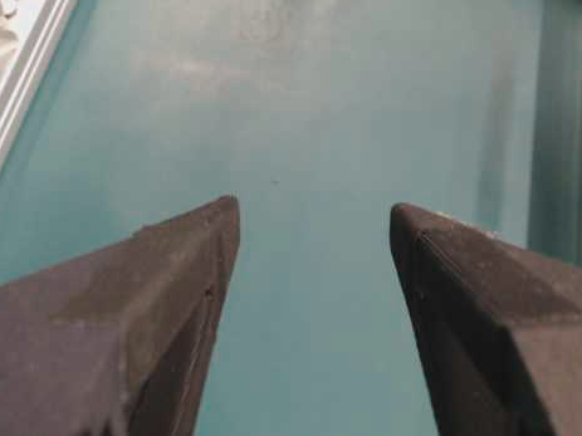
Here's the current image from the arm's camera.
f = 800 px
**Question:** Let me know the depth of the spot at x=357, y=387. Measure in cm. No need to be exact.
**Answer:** 30

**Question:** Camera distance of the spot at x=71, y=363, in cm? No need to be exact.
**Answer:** 7

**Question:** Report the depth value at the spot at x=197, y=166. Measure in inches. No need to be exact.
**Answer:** 13

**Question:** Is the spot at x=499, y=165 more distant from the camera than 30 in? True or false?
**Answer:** False.

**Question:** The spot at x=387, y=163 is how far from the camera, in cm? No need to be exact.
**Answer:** 34

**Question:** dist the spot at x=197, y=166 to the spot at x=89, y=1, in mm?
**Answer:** 104

